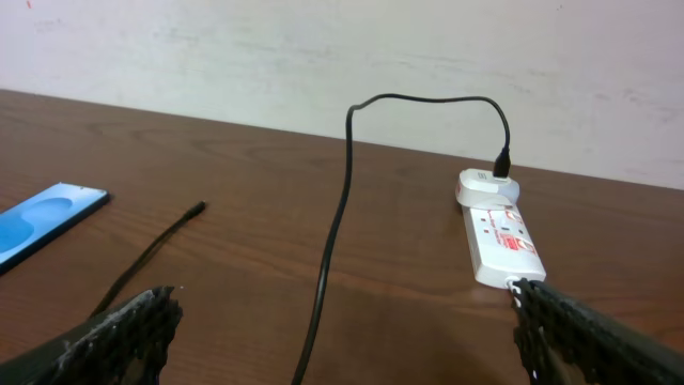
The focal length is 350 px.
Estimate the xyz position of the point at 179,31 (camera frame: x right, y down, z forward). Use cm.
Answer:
(-27.0, -26.9, 58.3)

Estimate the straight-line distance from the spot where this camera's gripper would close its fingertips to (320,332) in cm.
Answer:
19.7

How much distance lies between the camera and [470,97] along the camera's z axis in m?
0.550

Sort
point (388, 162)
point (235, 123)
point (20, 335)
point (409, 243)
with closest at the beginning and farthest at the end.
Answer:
1. point (20, 335)
2. point (409, 243)
3. point (388, 162)
4. point (235, 123)

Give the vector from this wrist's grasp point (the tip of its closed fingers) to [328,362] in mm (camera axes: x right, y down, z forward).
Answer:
(-7, 91, 160)

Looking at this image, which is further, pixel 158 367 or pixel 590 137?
pixel 590 137

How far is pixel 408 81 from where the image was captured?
0.557 metres

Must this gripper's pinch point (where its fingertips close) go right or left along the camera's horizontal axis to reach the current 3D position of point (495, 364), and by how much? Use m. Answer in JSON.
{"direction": "right", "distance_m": 0.119}

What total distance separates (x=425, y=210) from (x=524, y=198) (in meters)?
0.166

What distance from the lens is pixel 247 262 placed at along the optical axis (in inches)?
13.30

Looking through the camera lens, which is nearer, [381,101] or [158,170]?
[158,170]

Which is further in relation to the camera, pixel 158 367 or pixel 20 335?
pixel 20 335

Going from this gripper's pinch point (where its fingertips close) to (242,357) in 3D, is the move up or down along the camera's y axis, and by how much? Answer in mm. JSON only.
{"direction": "down", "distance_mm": 87}

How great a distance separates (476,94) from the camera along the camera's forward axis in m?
0.548

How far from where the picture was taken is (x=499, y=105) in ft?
1.802

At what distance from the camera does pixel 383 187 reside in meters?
0.477

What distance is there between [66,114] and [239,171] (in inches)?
15.66

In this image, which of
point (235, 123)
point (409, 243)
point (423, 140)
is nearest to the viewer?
point (409, 243)

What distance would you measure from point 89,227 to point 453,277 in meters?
0.382

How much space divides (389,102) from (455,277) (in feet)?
1.101

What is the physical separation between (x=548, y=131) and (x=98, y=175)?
669mm

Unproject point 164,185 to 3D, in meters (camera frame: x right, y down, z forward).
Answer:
(-0.226, -0.007, 0.447)

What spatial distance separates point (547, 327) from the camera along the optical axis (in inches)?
3.04

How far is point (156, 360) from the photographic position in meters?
0.089

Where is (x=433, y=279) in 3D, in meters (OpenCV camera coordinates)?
(0.091, 0.085, 0.333)

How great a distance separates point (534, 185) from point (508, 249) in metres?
0.233

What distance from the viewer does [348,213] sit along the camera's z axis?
418 mm
